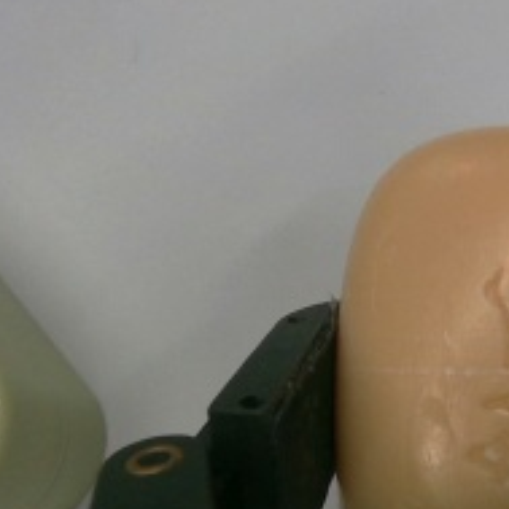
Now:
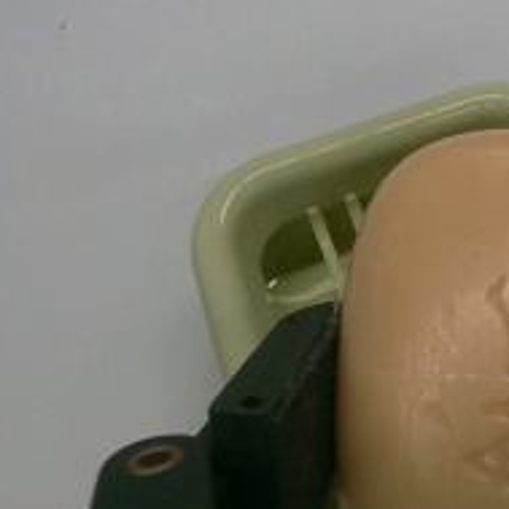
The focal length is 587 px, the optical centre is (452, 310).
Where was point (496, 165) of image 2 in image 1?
moved
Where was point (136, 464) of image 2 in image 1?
on the gripper
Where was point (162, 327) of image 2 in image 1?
out of view
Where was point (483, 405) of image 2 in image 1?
moved
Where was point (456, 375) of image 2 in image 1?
moved
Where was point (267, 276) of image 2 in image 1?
out of view
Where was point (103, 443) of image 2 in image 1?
out of view
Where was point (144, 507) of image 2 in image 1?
on the gripper
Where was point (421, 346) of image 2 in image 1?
moved
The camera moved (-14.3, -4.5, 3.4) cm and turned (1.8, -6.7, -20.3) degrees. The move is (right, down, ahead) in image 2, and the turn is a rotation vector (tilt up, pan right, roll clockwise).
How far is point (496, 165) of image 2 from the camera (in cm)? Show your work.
In image 1: it moved, so can't triangulate
Depth ≈ 8.7 cm
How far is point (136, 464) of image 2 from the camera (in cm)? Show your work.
In image 1: it moves with the camera, so can't triangulate
Depth ≈ 6.5 cm
